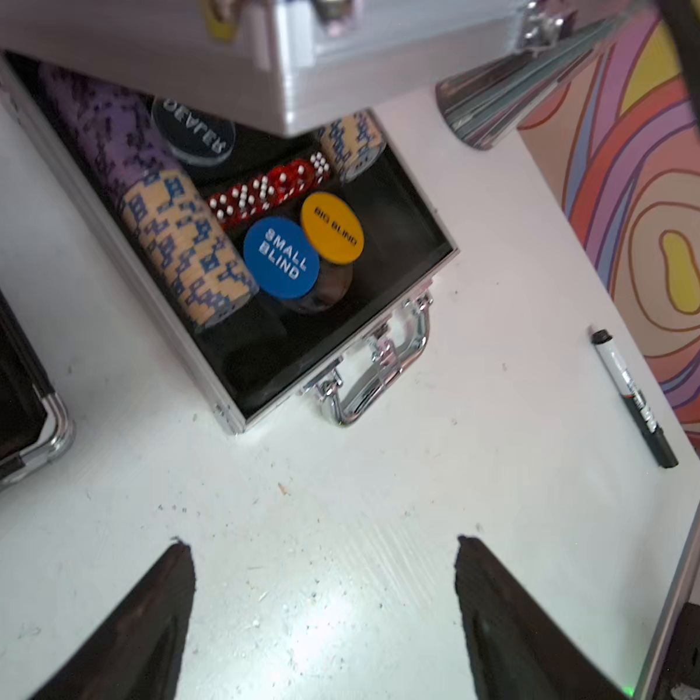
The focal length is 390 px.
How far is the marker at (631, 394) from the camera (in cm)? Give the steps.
Physical size ~ 14.6 cm
Edge pixels: (596, 330), (671, 467)
Apparent size = sqrt((671 - 596)**2 + (467 - 330)**2) = 156 px
Depth = focal length * physical size / apparent size = 390 * 14.6 / 156 = 36.5 cm
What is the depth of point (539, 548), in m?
0.296
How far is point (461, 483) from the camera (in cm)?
27.7
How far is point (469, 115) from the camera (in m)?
0.361
